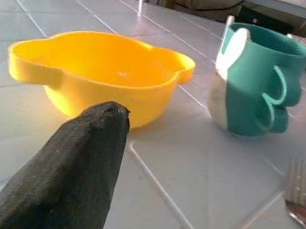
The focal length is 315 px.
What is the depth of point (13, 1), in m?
0.51
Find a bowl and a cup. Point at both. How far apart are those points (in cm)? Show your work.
Bowl: at (105, 73), depth: about 30.1 cm
Cup: at (255, 81), depth: about 26.6 cm
Difference in the image plane: about 13.8 cm
Depth difference = 30.1 - 26.6 = 3.5 cm
Distance = sqrt(difference in the image plane^2 + depth difference^2) = sqrt(13.8^2 + 3.5^2) = 14.2 cm
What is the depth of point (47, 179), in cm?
6.0
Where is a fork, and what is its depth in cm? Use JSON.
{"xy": [301, 205], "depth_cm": 23.6}
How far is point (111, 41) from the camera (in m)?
0.30
